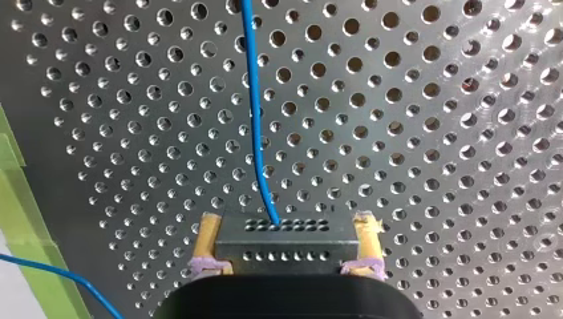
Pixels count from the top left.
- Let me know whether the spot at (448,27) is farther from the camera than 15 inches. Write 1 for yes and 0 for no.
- 0
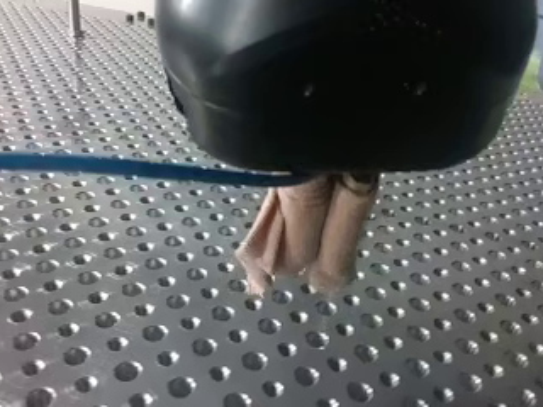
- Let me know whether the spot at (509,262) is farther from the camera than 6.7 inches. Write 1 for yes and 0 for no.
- 1
